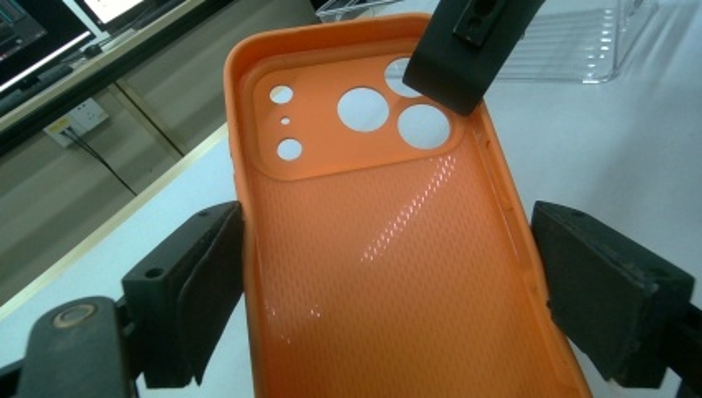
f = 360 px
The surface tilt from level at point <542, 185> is 0°.
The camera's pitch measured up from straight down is 50°.
